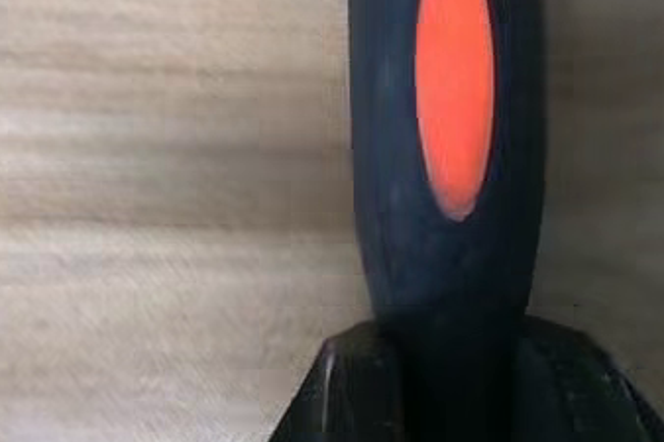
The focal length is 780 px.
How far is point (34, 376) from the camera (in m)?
0.111
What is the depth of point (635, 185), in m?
0.109
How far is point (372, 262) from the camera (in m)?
0.094
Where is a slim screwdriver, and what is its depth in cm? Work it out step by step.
Location: (444, 138)
Edges: (365, 276), (530, 271)
Apparent size = sqrt((530 - 365)**2 + (276 - 271)**2) = 165 px
Actual size ~ 2.0 cm
Distance = focal length * actual size / apparent size = 780 * 2.0 / 165 = 9.5 cm
